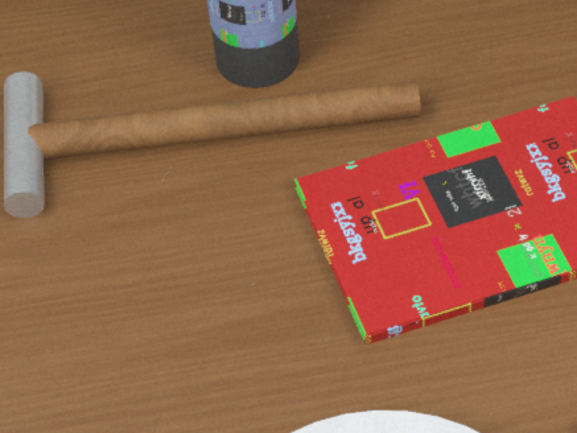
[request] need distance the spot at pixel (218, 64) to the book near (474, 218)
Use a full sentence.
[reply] The distance of the spot at pixel (218, 64) from the book near (474, 218) is about 0.23m.
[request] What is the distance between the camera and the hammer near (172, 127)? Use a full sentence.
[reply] The depth of the hammer near (172, 127) is 1.31m.
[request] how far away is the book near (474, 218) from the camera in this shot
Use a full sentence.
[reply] The distance between the camera and the book near (474, 218) comes out to 1.26m.
